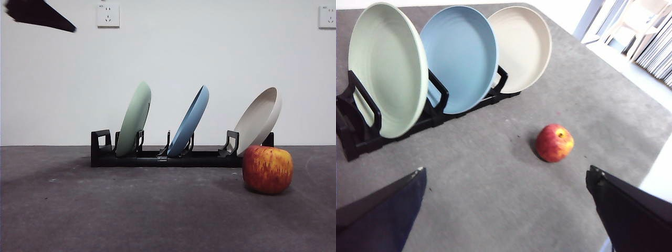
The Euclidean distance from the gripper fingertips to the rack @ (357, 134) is 346 mm.
